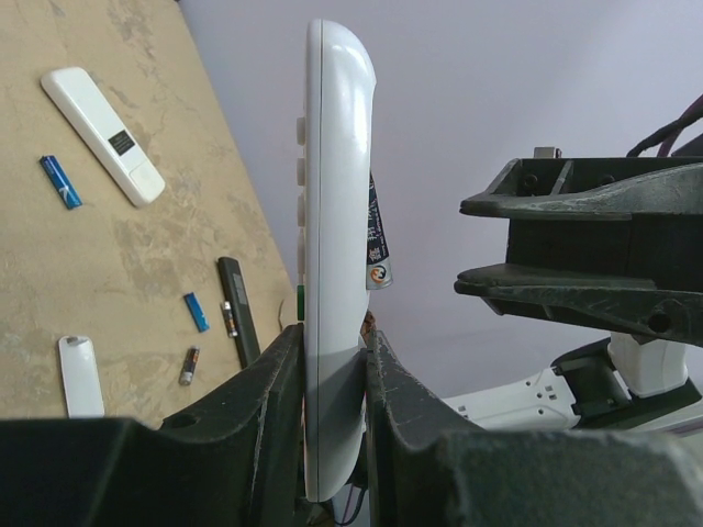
- Is the white remote control's width bigger than 0.0086 meters? True or false?
- True.
- Camera-to-white remote control range?
- About 0.11 meters.
- What is the longest measurement of the white remote control?
- About 0.14 meters.
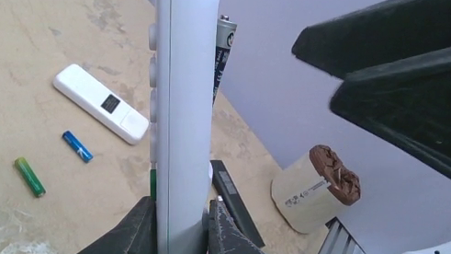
- Camera-to-blue battery at (76,146) range?
- About 0.41 meters.
- What is the longest measurement of the wider white remote?
- About 0.13 meters.
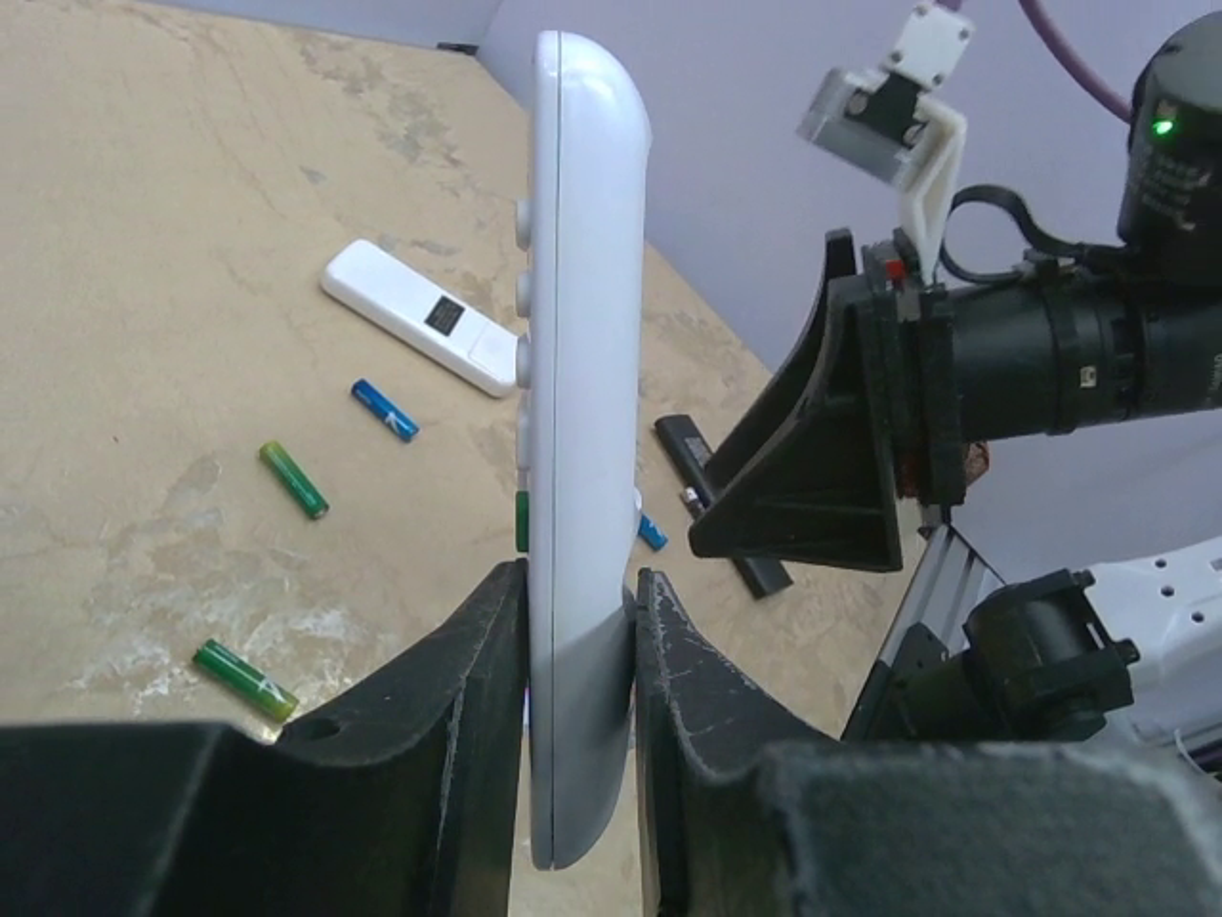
- Camera-to-remote control range?
- About 0.11 meters.
- What is the longest measurement of the remote control?
- About 0.13 meters.
